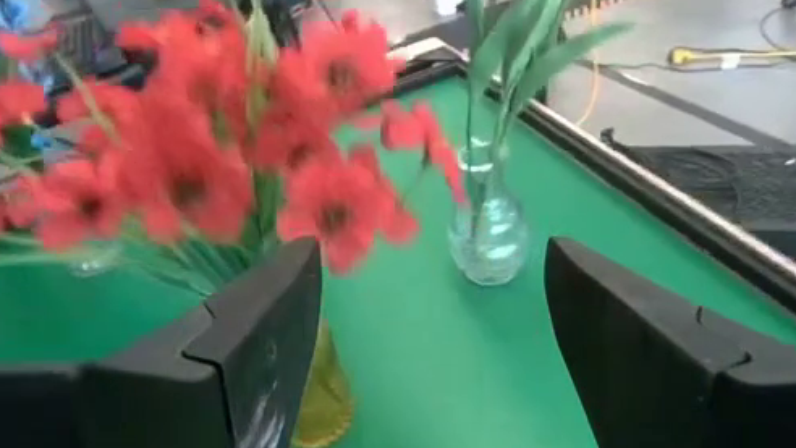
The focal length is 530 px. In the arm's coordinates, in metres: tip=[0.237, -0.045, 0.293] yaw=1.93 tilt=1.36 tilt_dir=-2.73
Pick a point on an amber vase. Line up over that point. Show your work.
Amber vase: pixel (327, 406)
Where the gripper would land: below the image
Gap right in the image ≈ -0.109 m
Gap up in the image ≈ 0.144 m
Image right, in the arm's axes = (cos(yaw), sin(yaw)) = (cos(1.93), sin(1.93)) = (-0.352, 0.936)
Image up, in the arm's axes = (-sin(yaw), cos(yaw)) = (-0.936, -0.352)
Move = gap right * image right + gap up * image up = -0.109 * (-0.352, 0.936) + 0.144 * (-0.936, -0.352) = (-0.096, -0.153) m
New position = tip + move = (0.237, -0.045) + (-0.096, -0.153) = (0.141, -0.198) m
Distance to move = sqrt((-0.096)^2 + (-0.153)^2) = 0.181 m
Lined up already (within 0.02 m)? 0.181 >= 0.02, so no
